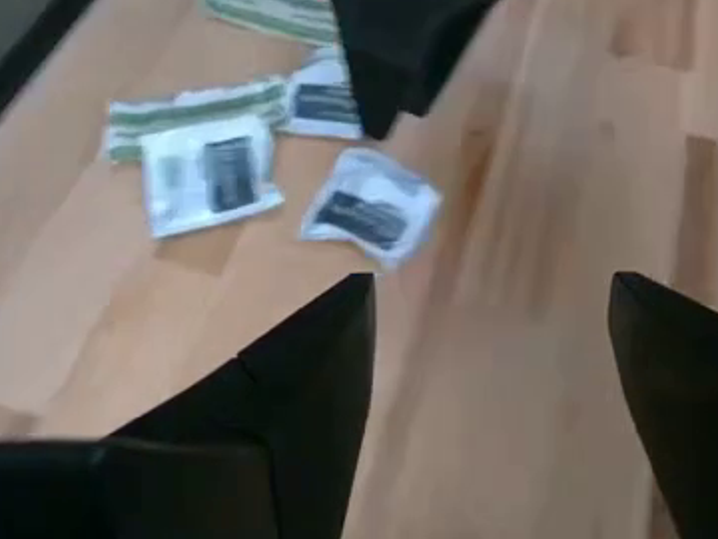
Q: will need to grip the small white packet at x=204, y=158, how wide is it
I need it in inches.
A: I'd say 2.2 in.
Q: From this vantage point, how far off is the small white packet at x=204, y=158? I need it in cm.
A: Estimated at 28.9 cm.
